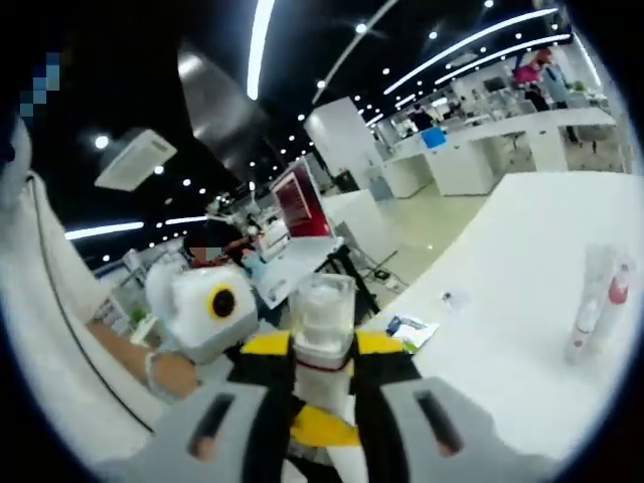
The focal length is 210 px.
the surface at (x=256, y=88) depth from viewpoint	2.03 m
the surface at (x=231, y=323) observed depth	0.13 m
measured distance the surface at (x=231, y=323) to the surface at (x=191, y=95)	0.66 m
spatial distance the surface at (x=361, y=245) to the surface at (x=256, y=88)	2.30 m
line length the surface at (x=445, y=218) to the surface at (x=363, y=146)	2.85 m
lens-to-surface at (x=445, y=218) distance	2.18 m
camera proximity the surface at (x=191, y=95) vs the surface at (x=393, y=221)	The surface at (x=191, y=95)
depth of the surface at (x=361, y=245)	2.01 m
